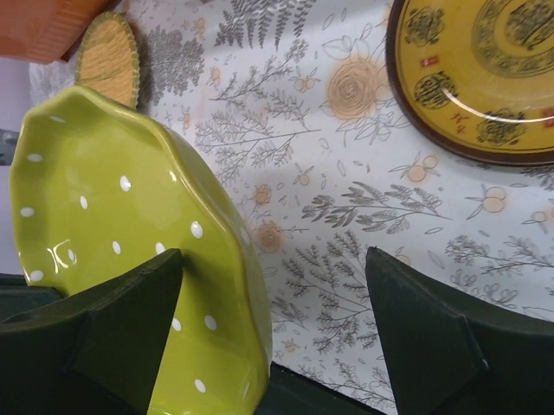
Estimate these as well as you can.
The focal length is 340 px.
gripper advance needed to reach the small dark-and-gold plate at x=485, y=78: 3.9 inches
lateral move to align with the small dark-and-gold plate at x=485, y=78: 4.7 inches right
